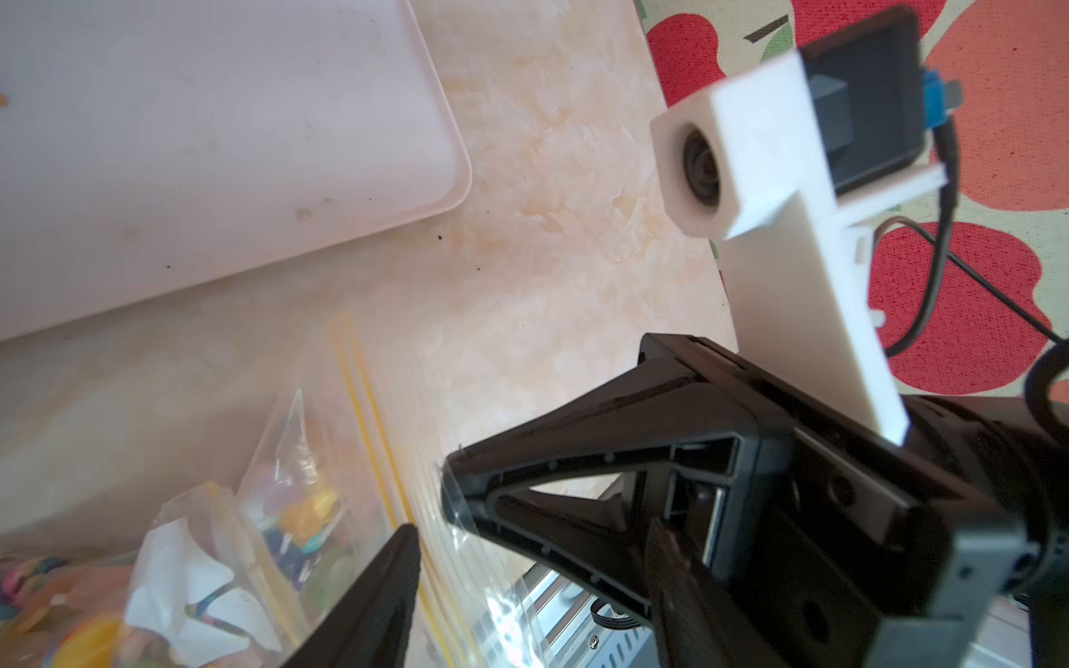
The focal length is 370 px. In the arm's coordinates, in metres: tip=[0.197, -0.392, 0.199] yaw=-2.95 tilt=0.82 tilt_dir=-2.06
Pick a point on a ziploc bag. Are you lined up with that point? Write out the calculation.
Ziploc bag: pixel (213, 608)
Going straight down, the gripper lands at: (503, 524)
Error right in the image ≈ -0.069 m
Error up in the image ≈ -0.034 m
Image right, in the arm's axes = (cos(yaw), sin(yaw)) = (cos(-2.95), sin(-2.95)) = (-0.982, -0.190)
Image up, in the arm's axes = (-sin(yaw), cos(yaw)) = (0.190, -0.982)
Move = error right · image right + error up · image up = -0.069 · (-0.982, -0.190) + (-0.034) · (0.190, -0.982) = (0.061, 0.046) m
Target = tip + move = (0.197, -0.392) + (0.061, 0.046) = (0.258, -0.346) m
Distance to move = √(0.061² + 0.046²) = 0.076 m
Lined up (within 0.02 m)? 0.076 ≥ 0.02, so no
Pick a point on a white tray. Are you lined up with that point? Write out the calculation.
White tray: pixel (220, 135)
Going straight down, the gripper lands at: (503, 524)
Error right in the image ≈ -0.092 m
Error up in the image ≈ 0.172 m
Image right, in the arm's axes = (cos(yaw), sin(yaw)) = (cos(-2.95), sin(-2.95)) = (-0.982, -0.190)
Image up, in the arm's axes = (-sin(yaw), cos(yaw)) = (0.190, -0.982)
Move = error right · image right + error up · image up = -0.092 · (-0.982, -0.190) + 0.172 · (0.190, -0.982) = (0.123, -0.151) m
Target = tip + move = (0.197, -0.392) + (0.123, -0.151) = (0.320, -0.543) m
Distance to move = √(0.123² + (-0.151)²) = 0.195 m
Lined up (within 0.02 m)? 0.195 ≥ 0.02, so no
